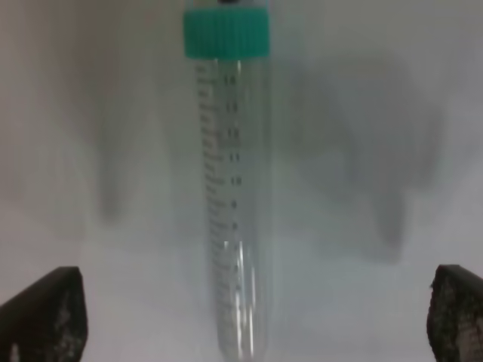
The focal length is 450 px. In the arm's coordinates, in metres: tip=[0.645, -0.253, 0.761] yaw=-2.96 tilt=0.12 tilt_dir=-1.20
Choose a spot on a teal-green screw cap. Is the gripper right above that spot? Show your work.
Teal-green screw cap: at (227, 34)
Where the gripper would land: (255, 251)
Offset right in the picture ≈ -0.008 m
Offset up in the picture ≈ 0.068 m
Picture right, in the arm's axes = (cos(yaw), sin(yaw)) = (cos(-2.96), sin(-2.96)) = (-0.984, -0.181)
Picture up, in the arm's axes = (-sin(yaw), cos(yaw)) = (0.181, -0.984)
Move = offset right · picture right + offset up · picture up = -0.008 · (-0.984, -0.181) + 0.068 · (0.181, -0.984) = (0.020, -0.065) m
Goal = tip + move = (0.645, -0.253) + (0.020, -0.065) = (0.665, -0.318) m
Length of the move = √(0.020² + (-0.065)²) = 0.068 m
Lined up (within 0.02 m)? 0.068 ≥ 0.02, so no
